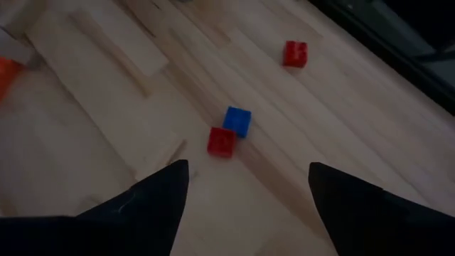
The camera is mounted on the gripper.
If the gripper wants to steer clear of the red brick at <221, 141>, which way should it move laterally?
A) right
B) left
A
Advancing 30 cm: do the gripper fingertips pass the blue brick at <238, 119>?
A) Yes
B) No
A
